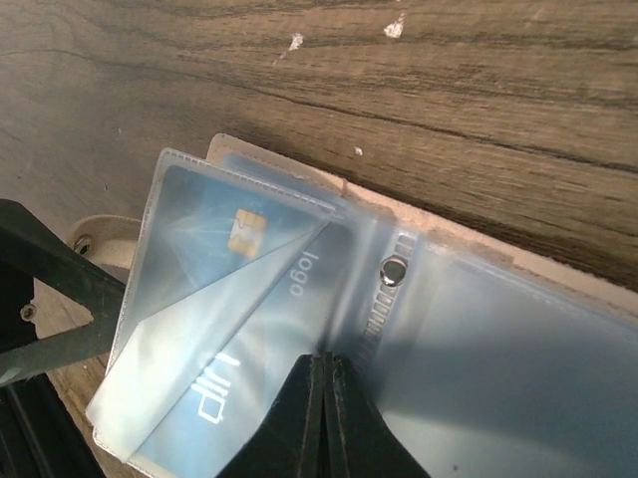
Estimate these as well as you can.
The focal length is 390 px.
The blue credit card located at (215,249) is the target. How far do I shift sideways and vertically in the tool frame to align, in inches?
The gripper should go 1.2 in left and 0.9 in up.
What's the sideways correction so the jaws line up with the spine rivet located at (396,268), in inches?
From here, 0.6 in right.
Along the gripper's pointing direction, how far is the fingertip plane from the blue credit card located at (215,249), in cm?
Roughly 2.5 cm ahead of the tips.
